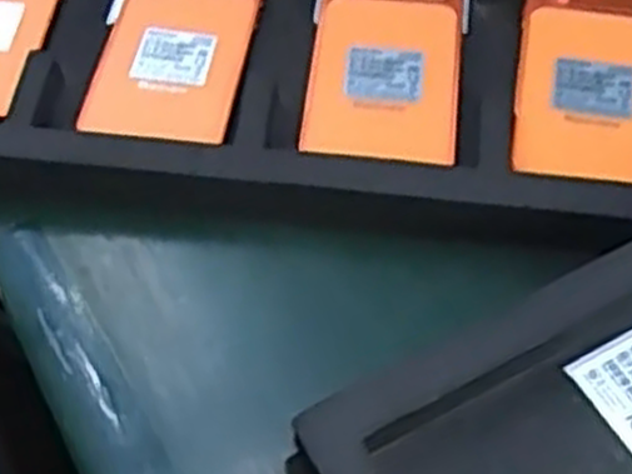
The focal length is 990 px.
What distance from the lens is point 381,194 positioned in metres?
0.46

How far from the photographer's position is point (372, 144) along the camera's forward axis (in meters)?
0.48

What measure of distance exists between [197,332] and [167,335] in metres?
0.01

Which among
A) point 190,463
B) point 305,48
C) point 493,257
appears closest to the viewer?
point 190,463

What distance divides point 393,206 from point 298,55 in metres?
0.11

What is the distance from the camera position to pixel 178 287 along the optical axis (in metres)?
0.48

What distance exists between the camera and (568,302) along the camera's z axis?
39.5cm

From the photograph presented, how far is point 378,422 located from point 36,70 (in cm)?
26.6

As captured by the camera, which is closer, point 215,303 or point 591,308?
point 591,308

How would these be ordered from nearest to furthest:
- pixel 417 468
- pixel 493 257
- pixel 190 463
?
pixel 417 468
pixel 190 463
pixel 493 257

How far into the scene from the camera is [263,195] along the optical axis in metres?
0.47

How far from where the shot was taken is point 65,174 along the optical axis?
47.4 centimetres

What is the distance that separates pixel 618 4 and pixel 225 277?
0.26 metres

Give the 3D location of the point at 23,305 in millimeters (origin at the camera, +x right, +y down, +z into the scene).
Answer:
(-137, 32, 457)

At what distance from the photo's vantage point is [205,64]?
52.0 centimetres

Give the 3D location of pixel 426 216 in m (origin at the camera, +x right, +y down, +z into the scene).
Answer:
(0.051, -0.010, 0.469)

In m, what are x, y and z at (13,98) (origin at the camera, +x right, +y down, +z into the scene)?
(-0.156, -0.071, 0.496)

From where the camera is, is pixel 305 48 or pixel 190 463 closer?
pixel 190 463

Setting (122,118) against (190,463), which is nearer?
(190,463)

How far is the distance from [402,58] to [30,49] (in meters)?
0.20

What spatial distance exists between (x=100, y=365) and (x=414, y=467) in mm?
151

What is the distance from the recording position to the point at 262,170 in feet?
1.53

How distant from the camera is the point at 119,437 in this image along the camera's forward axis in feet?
1.42
